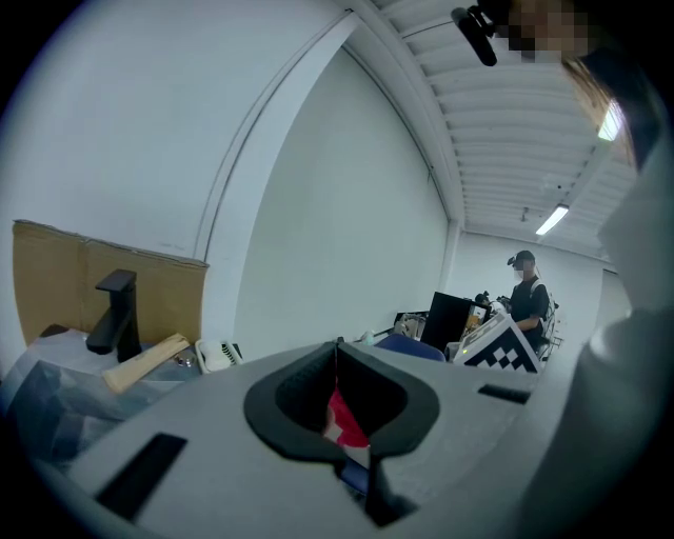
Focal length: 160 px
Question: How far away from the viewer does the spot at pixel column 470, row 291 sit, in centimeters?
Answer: 330.2 centimeters

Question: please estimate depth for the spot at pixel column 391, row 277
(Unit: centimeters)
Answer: 144.0 centimeters

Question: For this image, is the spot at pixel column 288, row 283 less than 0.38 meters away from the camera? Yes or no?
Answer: no

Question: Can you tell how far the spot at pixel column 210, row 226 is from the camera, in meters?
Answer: 0.318 meters

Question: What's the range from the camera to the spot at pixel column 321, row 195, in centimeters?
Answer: 74.1 centimeters

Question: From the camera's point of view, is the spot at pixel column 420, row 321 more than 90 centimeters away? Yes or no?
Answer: yes

